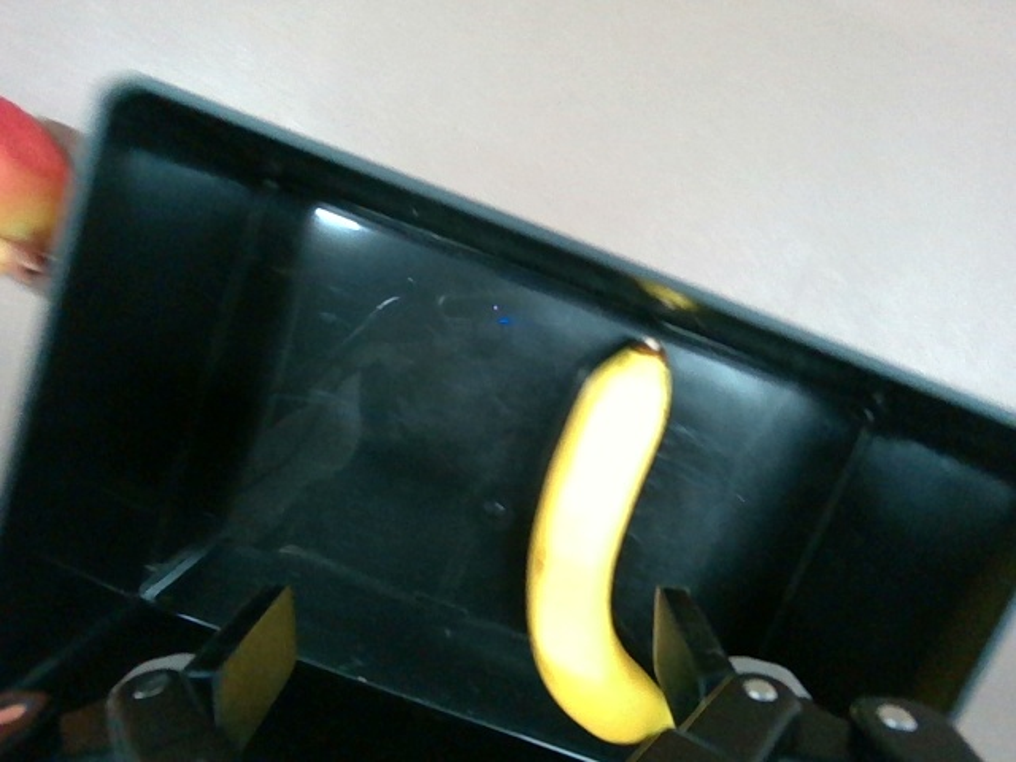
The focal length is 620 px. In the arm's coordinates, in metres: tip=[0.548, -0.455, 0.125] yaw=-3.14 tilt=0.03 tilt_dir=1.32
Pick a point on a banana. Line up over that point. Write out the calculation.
Banana: pixel (615, 424)
Going straight down, the gripper lands at: (493, 486)
Error right in the image ≈ 0.051 m
Error up in the image ≈ 0.036 m
Image right, in the arm's axes = (cos(yaw), sin(yaw)) = (cos(-3.14), sin(-3.14)) = (-1.000, -0.002)
Image up, in the arm's axes = (-sin(yaw), cos(yaw)) = (0.002, -1.000)
Move = error right · image right + error up · image up = 0.051 · (-1.000, -0.002) + 0.036 · (0.002, -1.000) = (-0.051, -0.036) m
Target = tip + move = (0.548, -0.455) + (-0.051, -0.036) = (0.497, -0.491) m
Distance to move = √((-0.051)² + (-0.036)²) = 0.062 m
Lined up before the move (within 0.02 m)? 0.062 ≥ 0.02, so no
